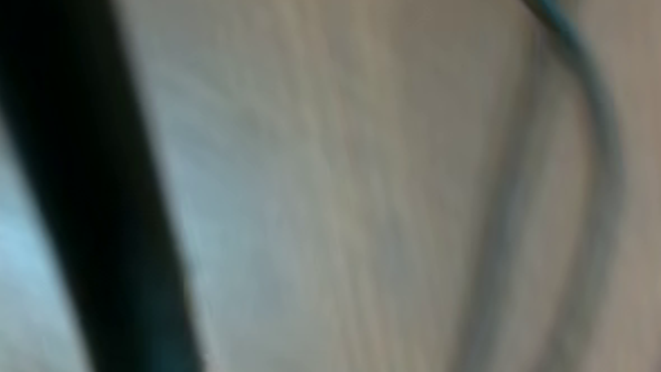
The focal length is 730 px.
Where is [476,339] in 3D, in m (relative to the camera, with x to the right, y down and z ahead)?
(0.042, 0.046, 0.236)

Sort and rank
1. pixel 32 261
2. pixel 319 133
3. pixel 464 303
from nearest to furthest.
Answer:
1. pixel 32 261
2. pixel 319 133
3. pixel 464 303

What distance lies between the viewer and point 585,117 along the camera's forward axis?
0.781 feet

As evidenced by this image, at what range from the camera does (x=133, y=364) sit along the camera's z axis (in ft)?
0.56

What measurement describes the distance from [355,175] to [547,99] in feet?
0.23

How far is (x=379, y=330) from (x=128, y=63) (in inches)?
4.17

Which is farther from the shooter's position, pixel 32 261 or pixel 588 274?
pixel 588 274

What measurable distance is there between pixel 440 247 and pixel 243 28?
0.09 meters

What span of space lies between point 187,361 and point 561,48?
13.8 cm

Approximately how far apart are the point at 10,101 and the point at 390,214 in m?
0.10

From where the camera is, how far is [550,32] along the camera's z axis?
0.722 feet

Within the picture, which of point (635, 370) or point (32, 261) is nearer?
point (32, 261)

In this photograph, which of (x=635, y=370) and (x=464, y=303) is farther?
(x=635, y=370)

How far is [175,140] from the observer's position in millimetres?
161

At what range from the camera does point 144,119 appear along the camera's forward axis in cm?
15.7

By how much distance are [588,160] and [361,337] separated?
9.3 centimetres

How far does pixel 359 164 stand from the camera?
0.635 feet

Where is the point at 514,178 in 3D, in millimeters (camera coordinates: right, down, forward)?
(52, -3, 227)

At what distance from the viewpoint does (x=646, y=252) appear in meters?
0.27

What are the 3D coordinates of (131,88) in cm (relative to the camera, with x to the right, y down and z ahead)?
(-4.4, -2.1, 15.4)

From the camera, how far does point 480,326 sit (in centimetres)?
23.5

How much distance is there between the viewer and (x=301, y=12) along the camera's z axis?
0.17 metres

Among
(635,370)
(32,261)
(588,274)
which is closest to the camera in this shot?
(32,261)
